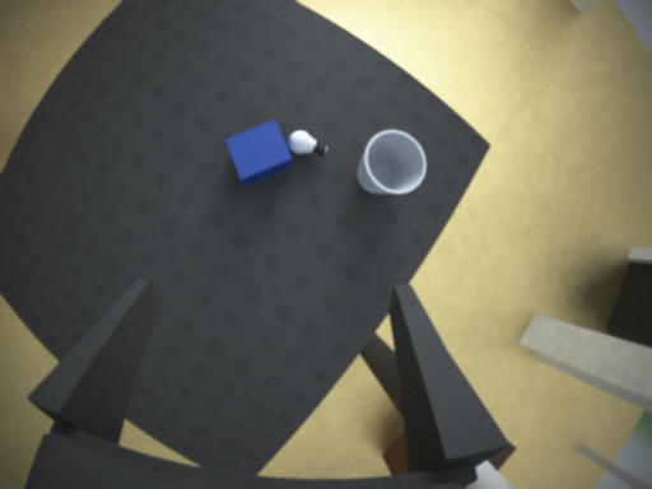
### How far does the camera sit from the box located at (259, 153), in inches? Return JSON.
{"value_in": 13.1}

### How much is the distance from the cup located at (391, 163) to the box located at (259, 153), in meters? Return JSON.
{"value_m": 0.179}

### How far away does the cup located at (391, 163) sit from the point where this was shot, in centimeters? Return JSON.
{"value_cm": 39.6}

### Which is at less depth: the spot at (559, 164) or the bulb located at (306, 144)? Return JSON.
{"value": "bulb located at (306, 144)"}

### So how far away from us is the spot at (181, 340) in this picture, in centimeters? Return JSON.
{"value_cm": 37.4}

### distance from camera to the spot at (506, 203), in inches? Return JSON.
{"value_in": 49.5}

